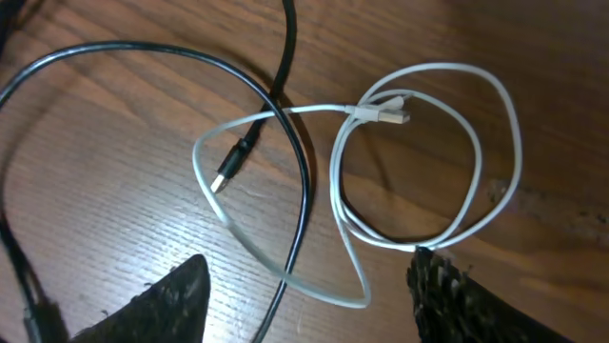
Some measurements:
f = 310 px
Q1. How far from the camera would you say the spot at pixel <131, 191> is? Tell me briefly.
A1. The depth of the spot at pixel <131, 191> is 0.184 m.

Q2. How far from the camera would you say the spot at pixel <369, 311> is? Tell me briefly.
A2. The depth of the spot at pixel <369, 311> is 0.186 m.

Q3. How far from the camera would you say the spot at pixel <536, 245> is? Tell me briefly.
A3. The depth of the spot at pixel <536, 245> is 0.182 m.

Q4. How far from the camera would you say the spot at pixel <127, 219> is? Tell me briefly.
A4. The depth of the spot at pixel <127, 219> is 0.185 m.

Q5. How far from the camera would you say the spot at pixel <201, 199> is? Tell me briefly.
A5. The depth of the spot at pixel <201, 199> is 0.183 m.

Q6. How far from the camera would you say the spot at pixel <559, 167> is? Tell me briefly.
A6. The depth of the spot at pixel <559, 167> is 0.179 m.

